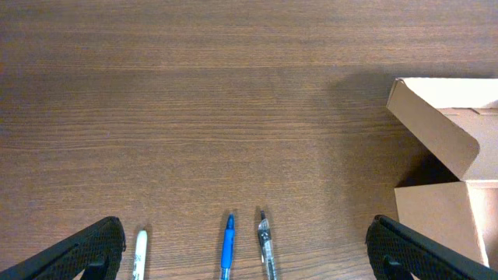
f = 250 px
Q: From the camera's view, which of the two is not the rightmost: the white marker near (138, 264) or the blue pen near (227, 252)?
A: the white marker
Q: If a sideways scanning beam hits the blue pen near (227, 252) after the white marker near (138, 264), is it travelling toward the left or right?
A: right
